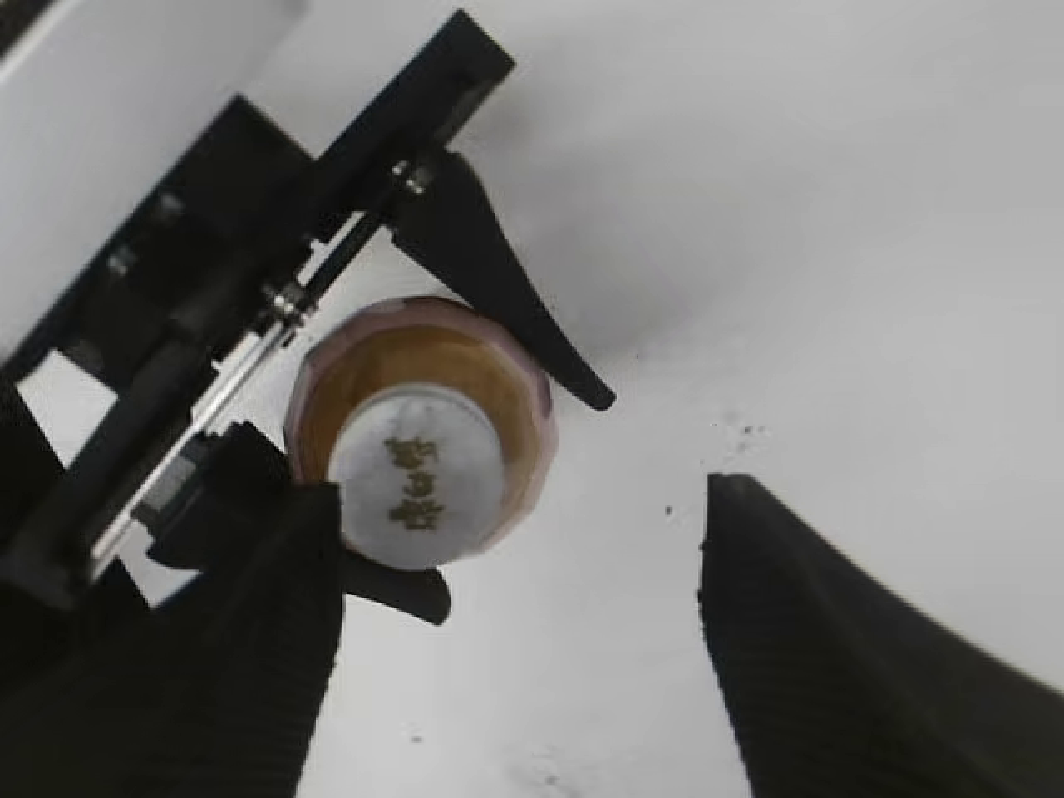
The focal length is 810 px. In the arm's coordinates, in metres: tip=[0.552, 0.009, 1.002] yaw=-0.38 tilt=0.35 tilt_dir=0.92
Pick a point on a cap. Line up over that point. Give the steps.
Cap: at (419, 477)
Spot straight below the gripper: (502, 472)
Error right in the image ≈ -0.015 m
Error up in the image ≈ 0.009 m
Image right, in the arm's axes = (cos(yaw), sin(yaw)) = (cos(-0.38), sin(-0.38)) = (0.929, -0.371)
Image up, in the arm's axes = (-sin(yaw), cos(yaw)) = (0.371, 0.929)
Move = error right × image right + error up × image up = -0.015 × (0.929, -0.371) + 0.009 × (0.371, 0.929) = (-0.011, 0.014) m
Goal = tip + move = (0.552, 0.009) + (-0.011, 0.014) = (0.541, 0.023) m
Distance to move = √((-0.011)² + 0.014²) = 0.018 m
Already lined up (within 0.02 m)? 0.018 < 0.02, so yes
